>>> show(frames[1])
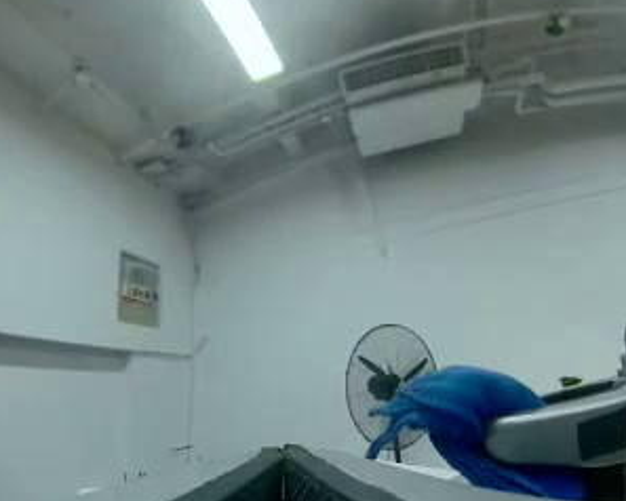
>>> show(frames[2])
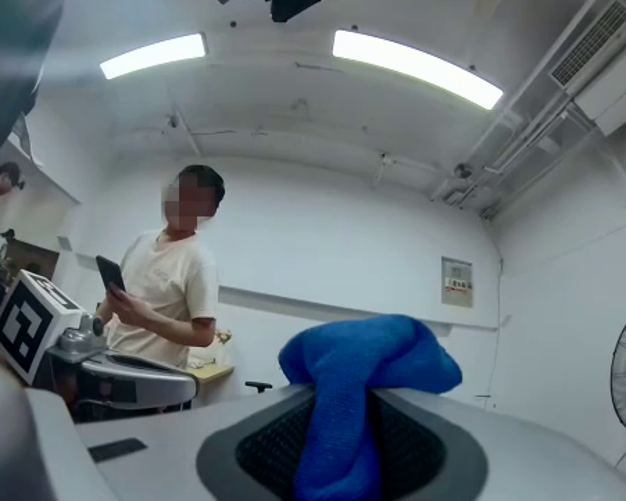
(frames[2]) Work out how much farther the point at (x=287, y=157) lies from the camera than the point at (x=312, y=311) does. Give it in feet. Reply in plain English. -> 1.8 feet farther.
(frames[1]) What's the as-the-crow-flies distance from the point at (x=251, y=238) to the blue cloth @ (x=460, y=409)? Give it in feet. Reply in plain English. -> About 9.2 feet apart.
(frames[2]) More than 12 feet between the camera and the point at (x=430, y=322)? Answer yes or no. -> no
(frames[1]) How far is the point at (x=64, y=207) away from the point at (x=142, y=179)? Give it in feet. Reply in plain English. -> The distance is about 3.0 feet.
